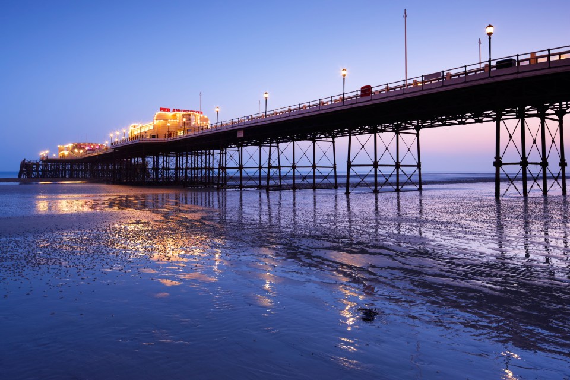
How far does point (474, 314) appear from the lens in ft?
19.2

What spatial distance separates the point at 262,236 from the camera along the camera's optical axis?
13688 mm

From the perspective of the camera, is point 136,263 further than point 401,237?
No

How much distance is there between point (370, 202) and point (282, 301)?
22.2 m

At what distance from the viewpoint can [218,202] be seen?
96.9ft

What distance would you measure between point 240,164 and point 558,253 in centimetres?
4271

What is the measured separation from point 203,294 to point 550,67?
22.2 metres

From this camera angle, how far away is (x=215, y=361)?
4.55 metres

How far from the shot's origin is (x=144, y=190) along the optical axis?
49656mm

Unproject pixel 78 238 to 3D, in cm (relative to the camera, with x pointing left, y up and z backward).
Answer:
(676, -160, -1320)

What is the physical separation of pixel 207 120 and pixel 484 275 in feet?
238

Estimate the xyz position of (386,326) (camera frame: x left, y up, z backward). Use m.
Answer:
(-1.38, -1.84, -5.46)

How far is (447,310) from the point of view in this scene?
239 inches

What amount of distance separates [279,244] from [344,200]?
18.0m

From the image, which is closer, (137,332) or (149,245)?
(137,332)

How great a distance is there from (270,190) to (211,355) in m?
41.9

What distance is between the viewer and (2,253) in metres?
10.9

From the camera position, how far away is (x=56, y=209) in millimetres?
23922

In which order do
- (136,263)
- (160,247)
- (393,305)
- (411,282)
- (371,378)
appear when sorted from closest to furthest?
(371,378), (393,305), (411,282), (136,263), (160,247)

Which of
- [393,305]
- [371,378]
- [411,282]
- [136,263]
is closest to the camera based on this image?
[371,378]

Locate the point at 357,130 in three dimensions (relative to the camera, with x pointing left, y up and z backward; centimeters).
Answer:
(-742, 608, -4147)

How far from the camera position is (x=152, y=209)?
23984 mm

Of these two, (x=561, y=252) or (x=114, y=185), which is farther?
(x=114, y=185)
